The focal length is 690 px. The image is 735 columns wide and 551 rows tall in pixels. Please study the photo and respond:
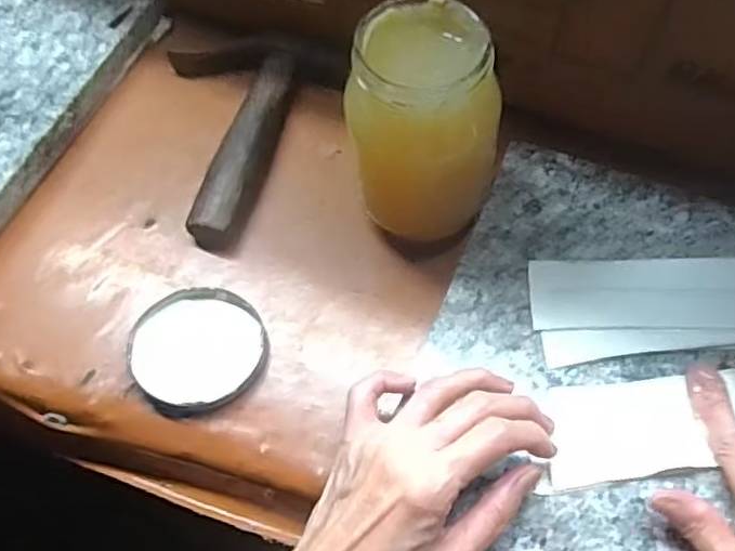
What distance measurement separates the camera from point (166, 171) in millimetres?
469

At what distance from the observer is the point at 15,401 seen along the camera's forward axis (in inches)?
15.81

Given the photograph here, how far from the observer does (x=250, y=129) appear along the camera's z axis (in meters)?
0.452

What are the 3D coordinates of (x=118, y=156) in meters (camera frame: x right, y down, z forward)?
(-0.156, -0.074, 0.474)

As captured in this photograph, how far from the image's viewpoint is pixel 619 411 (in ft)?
1.141

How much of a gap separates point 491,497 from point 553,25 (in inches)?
10.96

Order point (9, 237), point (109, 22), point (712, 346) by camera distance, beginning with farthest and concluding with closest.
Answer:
point (109, 22) > point (9, 237) > point (712, 346)

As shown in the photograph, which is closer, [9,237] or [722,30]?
[722,30]

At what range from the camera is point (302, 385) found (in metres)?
0.386

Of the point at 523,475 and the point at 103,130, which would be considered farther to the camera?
the point at 103,130

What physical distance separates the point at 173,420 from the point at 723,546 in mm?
284

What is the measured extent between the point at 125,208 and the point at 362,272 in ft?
0.514

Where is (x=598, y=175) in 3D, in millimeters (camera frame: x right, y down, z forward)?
(145, -62, 422)

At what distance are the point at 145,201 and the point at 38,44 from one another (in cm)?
12.7

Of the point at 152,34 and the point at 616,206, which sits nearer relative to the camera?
the point at 616,206

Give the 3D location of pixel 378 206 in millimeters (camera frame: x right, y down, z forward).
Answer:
(8, -39, 407)

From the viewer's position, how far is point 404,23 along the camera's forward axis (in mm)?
353

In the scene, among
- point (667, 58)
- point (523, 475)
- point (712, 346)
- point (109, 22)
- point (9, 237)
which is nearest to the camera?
point (523, 475)

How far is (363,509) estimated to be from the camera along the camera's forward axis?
29.8 cm

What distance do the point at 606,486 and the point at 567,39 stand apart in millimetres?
263

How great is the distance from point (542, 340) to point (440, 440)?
0.100 metres

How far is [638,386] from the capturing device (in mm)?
353

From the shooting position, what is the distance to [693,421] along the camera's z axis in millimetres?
338
